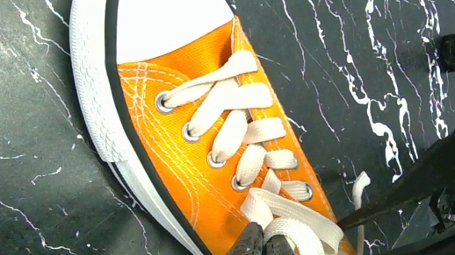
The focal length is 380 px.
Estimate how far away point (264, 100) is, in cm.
17.8
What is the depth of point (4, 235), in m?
0.155
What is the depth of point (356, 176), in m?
0.318
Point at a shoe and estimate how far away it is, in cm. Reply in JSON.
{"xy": [194, 139], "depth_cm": 17.0}
